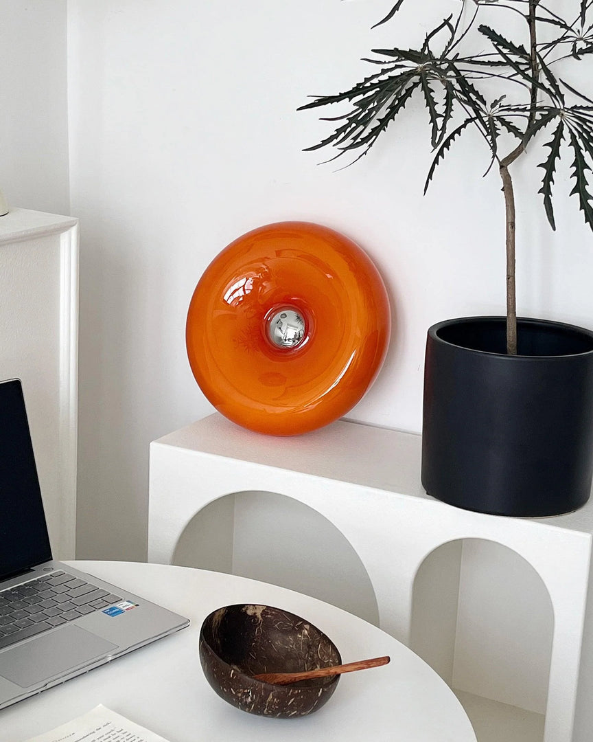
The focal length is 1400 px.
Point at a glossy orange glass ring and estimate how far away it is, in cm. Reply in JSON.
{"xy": [288, 327], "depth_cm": 186.1}
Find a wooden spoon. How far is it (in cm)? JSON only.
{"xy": [320, 671], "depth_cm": 138.2}
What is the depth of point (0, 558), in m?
1.557
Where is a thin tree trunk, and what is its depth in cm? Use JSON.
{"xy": [510, 261], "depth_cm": 167.3}
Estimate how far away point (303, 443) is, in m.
1.891
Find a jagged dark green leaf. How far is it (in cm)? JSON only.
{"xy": [550, 170], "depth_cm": 156.6}
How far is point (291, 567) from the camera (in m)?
2.091
